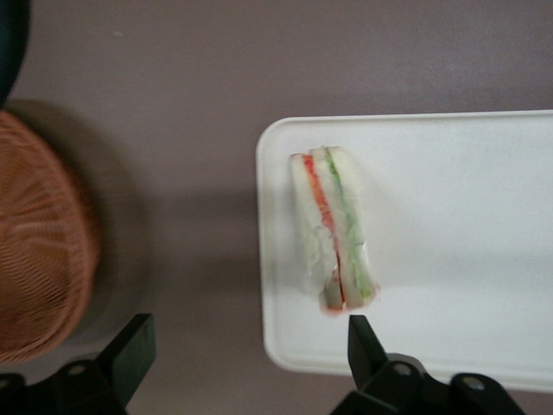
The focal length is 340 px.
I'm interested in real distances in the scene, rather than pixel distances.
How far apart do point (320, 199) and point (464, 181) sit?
130mm

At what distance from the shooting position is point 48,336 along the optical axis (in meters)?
0.357

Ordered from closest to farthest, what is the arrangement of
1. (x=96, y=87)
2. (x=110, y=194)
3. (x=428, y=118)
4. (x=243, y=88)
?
(x=428, y=118)
(x=243, y=88)
(x=96, y=87)
(x=110, y=194)

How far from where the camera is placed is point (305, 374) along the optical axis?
37.6 cm

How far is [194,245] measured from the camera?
0.362 m

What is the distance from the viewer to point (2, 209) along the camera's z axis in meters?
0.373

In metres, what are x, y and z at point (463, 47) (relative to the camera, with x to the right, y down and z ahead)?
(0.155, -0.138, 0.279)

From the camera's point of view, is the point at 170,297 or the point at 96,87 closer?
the point at 96,87

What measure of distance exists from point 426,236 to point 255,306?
0.191 m

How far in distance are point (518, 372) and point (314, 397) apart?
21.1cm

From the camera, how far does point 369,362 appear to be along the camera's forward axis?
0.113m

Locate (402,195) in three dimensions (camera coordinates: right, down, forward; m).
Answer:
(0.115, -0.015, 0.313)

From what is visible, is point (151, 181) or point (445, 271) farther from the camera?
point (151, 181)

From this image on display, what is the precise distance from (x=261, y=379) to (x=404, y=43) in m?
0.375

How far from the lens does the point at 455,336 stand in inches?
13.22

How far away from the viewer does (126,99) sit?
0.336m

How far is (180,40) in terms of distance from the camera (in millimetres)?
315

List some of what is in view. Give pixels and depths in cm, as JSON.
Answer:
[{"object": "basket", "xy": [39, 251], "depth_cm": 37.8}, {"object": "sandwich", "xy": [333, 232], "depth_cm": 31.9}]
